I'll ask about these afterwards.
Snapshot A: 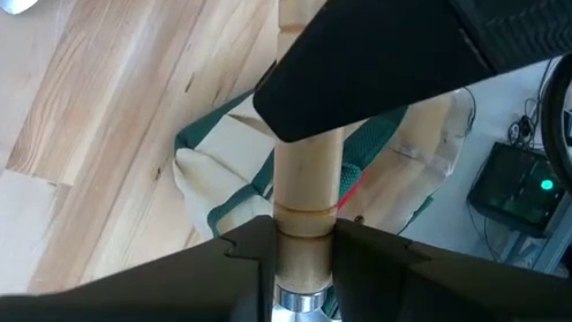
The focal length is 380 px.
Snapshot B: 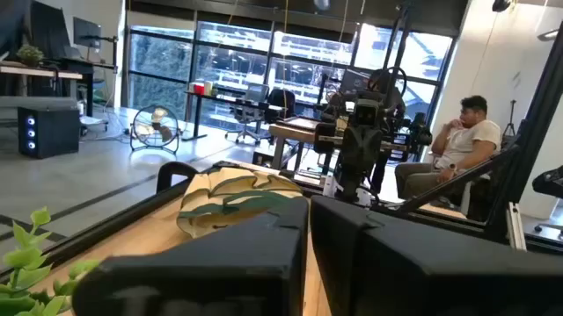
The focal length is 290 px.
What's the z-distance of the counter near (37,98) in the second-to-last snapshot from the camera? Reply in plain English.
The camera is 9.3 inches from the counter near (37,98) in the second-to-last snapshot.
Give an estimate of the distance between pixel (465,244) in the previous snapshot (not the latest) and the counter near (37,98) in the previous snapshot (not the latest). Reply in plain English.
133.9 inches
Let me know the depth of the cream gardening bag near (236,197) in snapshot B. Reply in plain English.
Maybe 17.2 inches.
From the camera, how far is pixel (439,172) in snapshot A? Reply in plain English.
Roughly 11.9 inches from the viewpoint.
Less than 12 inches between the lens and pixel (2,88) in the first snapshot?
yes
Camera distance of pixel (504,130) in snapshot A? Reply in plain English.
The camera is 117.5 inches from pixel (504,130) in snapshot A.
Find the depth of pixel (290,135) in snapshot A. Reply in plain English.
3.3 inches.
